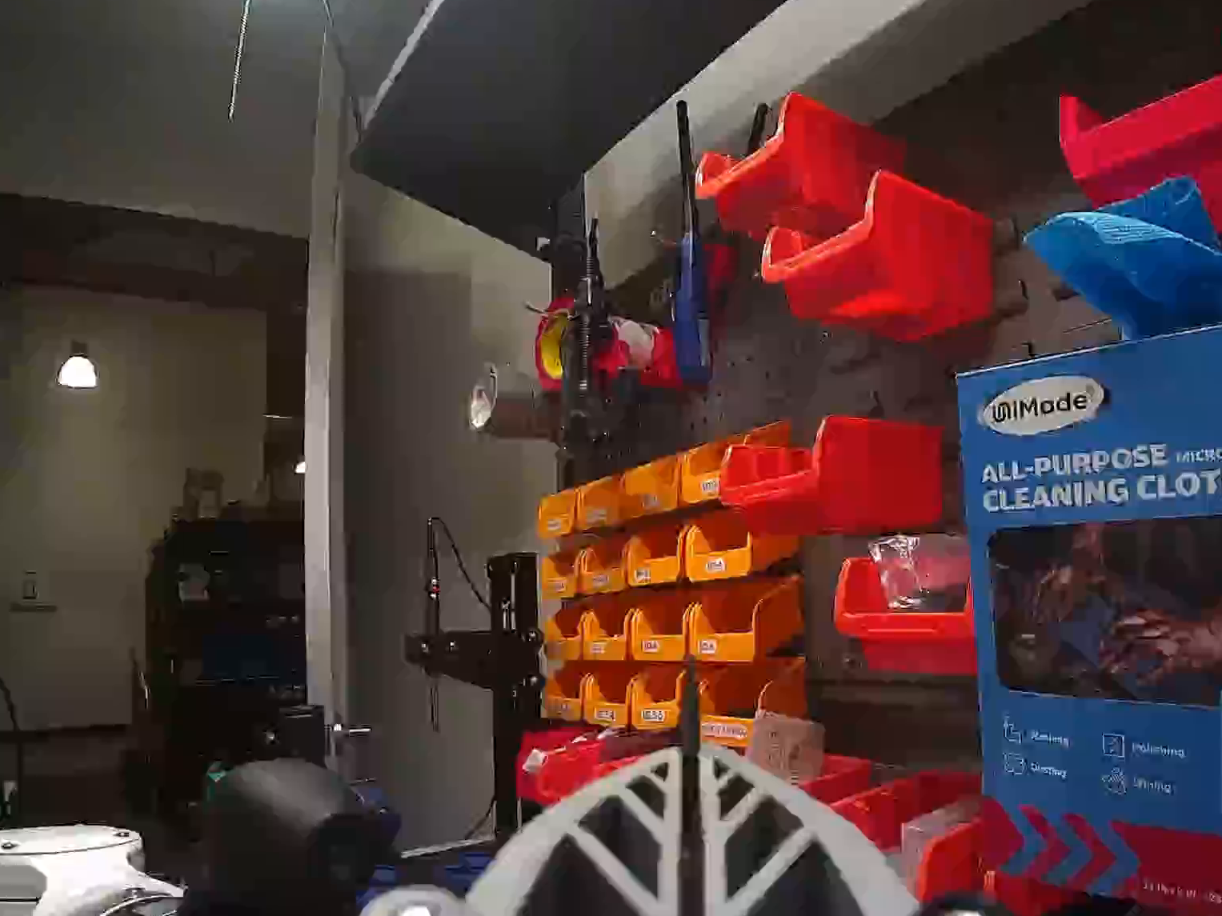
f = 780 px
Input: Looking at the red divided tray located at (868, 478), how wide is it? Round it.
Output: 3 in
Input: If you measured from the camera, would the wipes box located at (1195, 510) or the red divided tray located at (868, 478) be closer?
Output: The wipes box
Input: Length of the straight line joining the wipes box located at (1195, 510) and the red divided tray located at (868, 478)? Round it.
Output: 11 in
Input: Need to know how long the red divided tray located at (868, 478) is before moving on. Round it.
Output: 7 in
